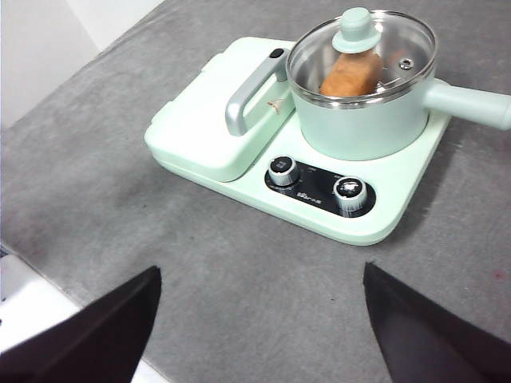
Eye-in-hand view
Q1. hey, could you tell me where the orange-brown potato is compared to the gripper's fingertips? i'd like x, y, z in inches, with the camera's axes being x forward, y left, z up.
A1. (10.2, -3.9, 6.0)

Q2. Measured from the gripper fingertips, where does the lid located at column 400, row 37 sit? Use inches and the camera axes x forward, y left, z up, and give x, y, z.
A2. (11.0, -6.0, 7.9)

